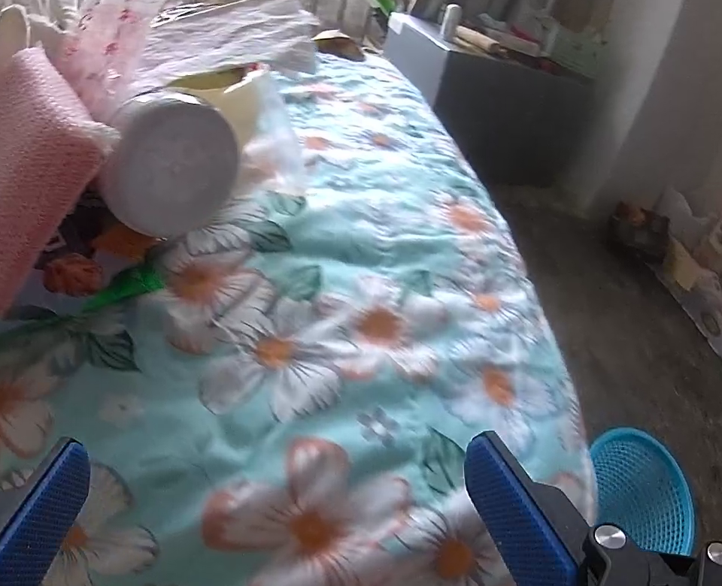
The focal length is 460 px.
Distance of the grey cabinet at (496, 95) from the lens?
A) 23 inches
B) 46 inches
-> B) 46 inches
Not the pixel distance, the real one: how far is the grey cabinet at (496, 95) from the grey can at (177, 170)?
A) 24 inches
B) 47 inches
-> B) 47 inches
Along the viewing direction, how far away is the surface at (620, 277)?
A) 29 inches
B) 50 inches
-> B) 50 inches
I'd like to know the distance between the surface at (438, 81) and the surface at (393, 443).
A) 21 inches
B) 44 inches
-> B) 44 inches
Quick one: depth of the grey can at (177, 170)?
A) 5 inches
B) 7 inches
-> B) 7 inches
